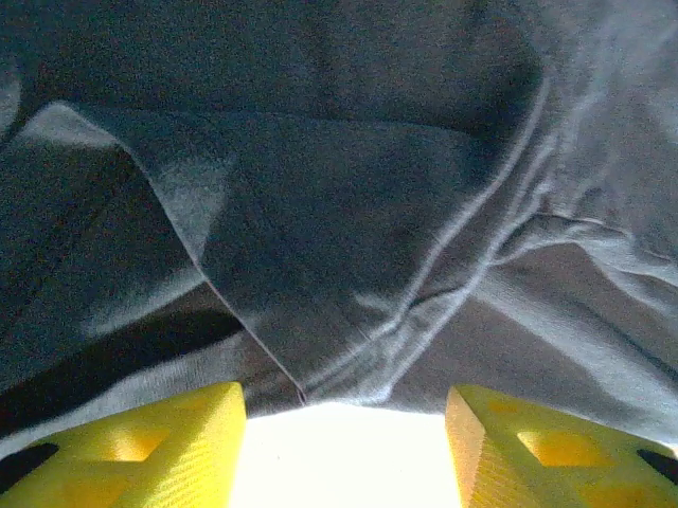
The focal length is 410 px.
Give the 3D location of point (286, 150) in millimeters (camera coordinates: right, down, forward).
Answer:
(-14, -28, 114)

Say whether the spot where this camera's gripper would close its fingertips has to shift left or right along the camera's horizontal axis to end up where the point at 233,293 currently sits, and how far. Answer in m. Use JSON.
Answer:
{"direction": "left", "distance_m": 0.028}

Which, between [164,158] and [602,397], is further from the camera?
[602,397]

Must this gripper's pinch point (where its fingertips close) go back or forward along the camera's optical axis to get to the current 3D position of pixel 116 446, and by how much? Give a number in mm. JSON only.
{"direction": "back", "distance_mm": 24}

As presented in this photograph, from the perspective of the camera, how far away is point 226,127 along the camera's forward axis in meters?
0.11

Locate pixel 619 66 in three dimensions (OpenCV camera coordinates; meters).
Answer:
(0.108, -0.073, 0.158)

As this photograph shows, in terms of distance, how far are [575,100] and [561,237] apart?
49 mm

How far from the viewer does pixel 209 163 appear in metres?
0.10

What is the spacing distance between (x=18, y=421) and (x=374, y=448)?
0.405 ft

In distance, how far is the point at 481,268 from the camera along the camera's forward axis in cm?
13.1

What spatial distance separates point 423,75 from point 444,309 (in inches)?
2.99

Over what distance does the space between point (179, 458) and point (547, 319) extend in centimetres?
16.1

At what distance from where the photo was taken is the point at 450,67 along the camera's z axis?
13.4 centimetres

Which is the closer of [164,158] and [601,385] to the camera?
[164,158]

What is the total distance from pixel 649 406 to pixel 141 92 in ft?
0.92

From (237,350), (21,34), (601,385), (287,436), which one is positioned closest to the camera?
(21,34)

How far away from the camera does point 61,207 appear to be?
10.3 cm

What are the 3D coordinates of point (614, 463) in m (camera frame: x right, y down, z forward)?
(0.040, 0.031, 0.060)

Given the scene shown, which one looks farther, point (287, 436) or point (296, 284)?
point (287, 436)

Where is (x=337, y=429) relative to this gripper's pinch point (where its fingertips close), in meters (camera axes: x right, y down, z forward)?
(-0.002, 0.035, 0.068)

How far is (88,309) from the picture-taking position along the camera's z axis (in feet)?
0.35

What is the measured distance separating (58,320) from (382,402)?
112mm

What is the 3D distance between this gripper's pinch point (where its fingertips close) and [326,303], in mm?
28

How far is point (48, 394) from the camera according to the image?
0.11 metres

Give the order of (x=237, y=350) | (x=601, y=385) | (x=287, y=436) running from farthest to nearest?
(x=601, y=385) → (x=287, y=436) → (x=237, y=350)

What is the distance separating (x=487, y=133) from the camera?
13.0cm

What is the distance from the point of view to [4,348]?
101mm
